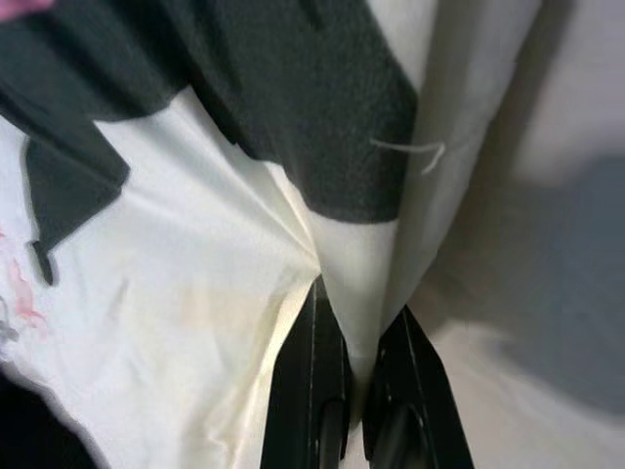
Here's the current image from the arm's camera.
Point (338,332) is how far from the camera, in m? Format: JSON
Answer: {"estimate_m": 0.072}
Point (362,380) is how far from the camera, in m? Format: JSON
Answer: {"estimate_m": 0.073}
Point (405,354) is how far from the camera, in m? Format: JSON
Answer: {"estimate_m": 0.071}
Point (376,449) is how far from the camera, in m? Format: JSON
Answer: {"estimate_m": 0.068}
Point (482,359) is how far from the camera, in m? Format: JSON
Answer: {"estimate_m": 0.112}
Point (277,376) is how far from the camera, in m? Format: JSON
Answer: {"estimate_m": 0.069}
